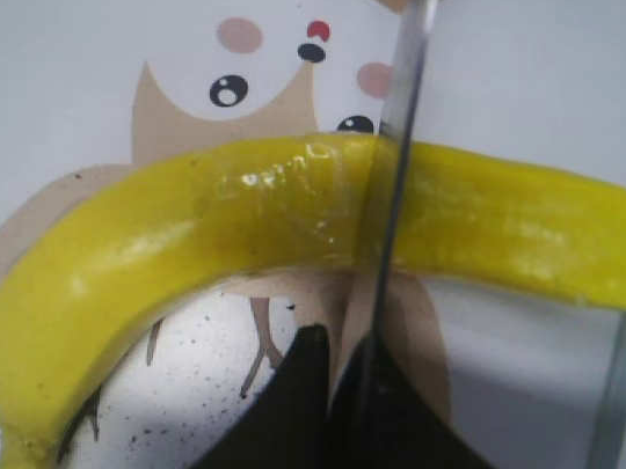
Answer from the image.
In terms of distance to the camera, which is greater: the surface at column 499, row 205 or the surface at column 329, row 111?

surface at column 329, row 111

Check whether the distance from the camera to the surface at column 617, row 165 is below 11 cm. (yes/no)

No.

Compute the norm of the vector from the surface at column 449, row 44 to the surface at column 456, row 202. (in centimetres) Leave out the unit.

5.9

